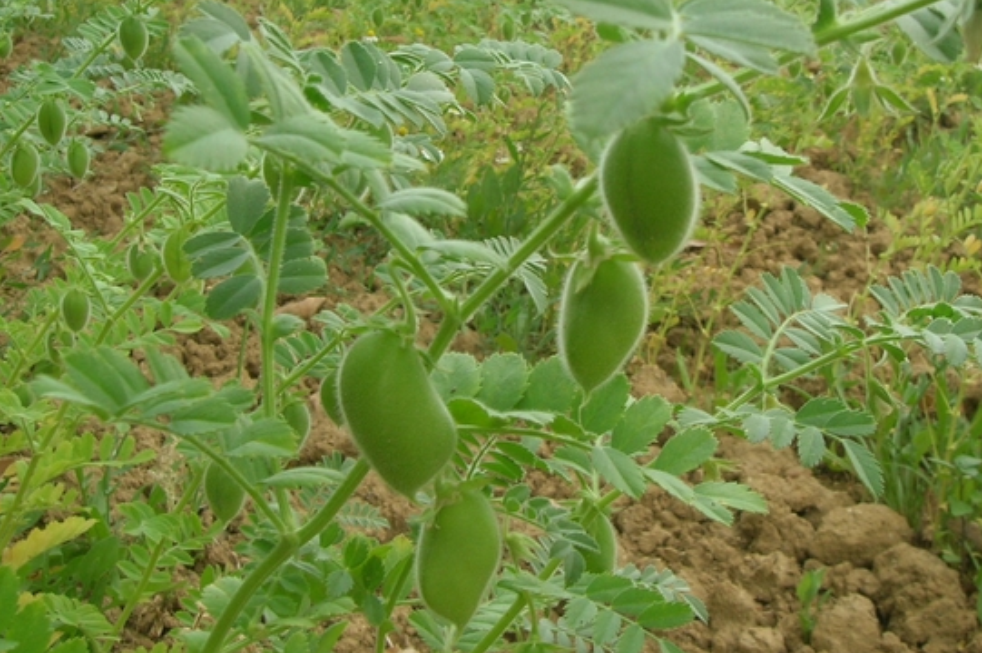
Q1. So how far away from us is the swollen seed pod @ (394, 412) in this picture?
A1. ~22 cm

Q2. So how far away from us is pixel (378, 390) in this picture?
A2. ~22 cm

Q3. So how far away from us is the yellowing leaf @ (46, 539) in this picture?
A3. ~31 cm

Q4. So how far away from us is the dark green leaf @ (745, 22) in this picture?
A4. ~20 cm

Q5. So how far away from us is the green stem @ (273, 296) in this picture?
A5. ~25 cm

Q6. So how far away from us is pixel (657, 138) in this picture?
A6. ~21 cm

